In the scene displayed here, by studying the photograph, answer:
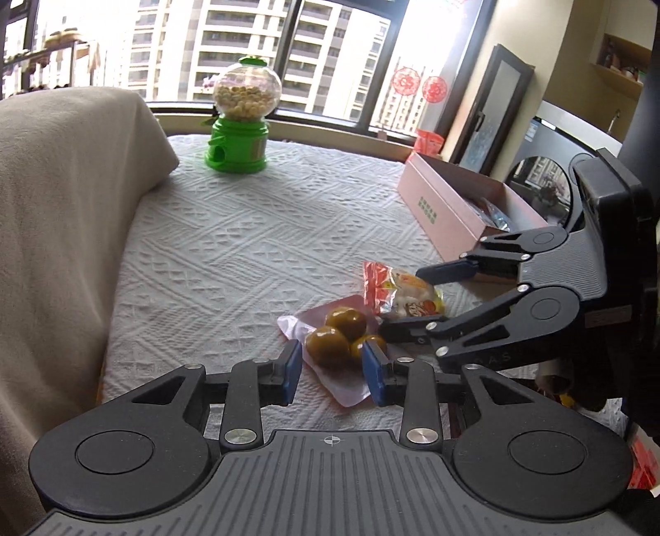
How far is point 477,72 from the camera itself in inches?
70.23

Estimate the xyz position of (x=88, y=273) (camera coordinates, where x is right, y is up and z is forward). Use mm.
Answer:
(-157, -1, 155)

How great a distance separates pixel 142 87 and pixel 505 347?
2369mm

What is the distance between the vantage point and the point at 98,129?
5.89 inches

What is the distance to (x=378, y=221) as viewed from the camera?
35.8cm

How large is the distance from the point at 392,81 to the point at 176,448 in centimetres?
240.1

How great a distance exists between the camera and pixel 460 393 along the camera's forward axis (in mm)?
85

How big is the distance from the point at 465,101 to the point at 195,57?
78.32 inches

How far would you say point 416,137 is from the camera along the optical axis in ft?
7.312

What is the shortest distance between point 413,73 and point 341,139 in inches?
30.97

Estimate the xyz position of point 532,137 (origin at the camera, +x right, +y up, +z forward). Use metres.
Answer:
(1.183, 0.789, 1.402)

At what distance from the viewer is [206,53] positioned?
155.3cm

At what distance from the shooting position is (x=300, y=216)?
12.66 inches

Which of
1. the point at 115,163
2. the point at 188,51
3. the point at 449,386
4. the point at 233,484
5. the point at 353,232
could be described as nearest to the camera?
the point at 233,484

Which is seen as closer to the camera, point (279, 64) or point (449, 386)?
point (449, 386)

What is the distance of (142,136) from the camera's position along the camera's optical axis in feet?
0.746
